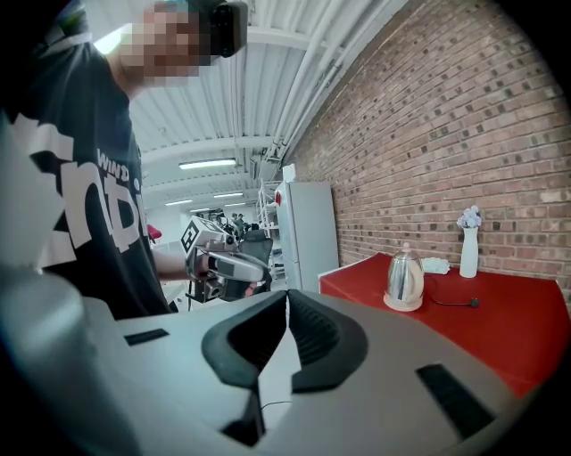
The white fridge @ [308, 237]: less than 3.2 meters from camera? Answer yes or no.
Yes.
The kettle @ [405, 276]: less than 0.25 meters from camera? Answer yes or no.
No.
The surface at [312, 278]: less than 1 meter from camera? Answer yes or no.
No.
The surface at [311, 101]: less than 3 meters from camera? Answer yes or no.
Yes.
